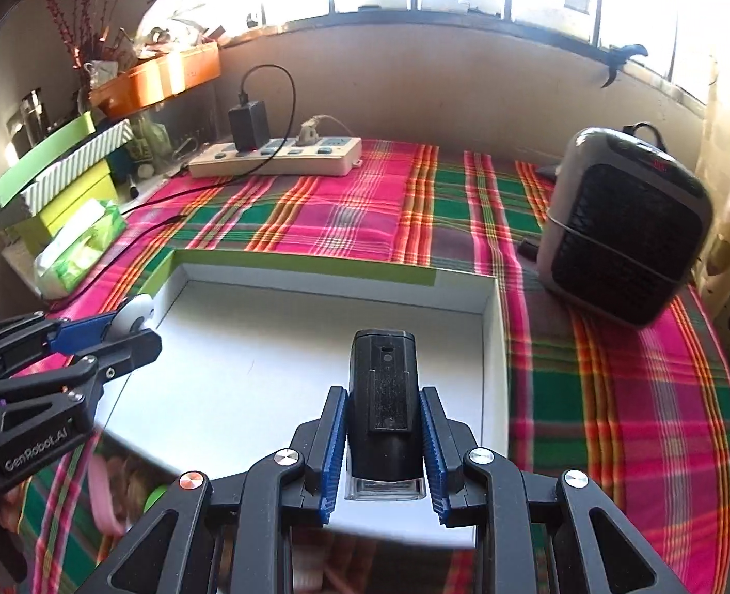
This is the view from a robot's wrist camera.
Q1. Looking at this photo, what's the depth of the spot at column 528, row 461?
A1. Roughly 13.6 centimetres from the viewpoint.

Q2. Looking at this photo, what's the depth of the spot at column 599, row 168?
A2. Roughly 13.9 centimetres from the viewpoint.

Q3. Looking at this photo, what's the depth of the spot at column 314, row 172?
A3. Roughly 36.1 centimetres from the viewpoint.

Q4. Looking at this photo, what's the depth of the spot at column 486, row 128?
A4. Roughly 42.1 centimetres from the viewpoint.

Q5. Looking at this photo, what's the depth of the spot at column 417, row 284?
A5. Roughly 19.5 centimetres from the viewpoint.

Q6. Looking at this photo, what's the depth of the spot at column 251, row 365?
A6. Roughly 18.6 centimetres from the viewpoint.

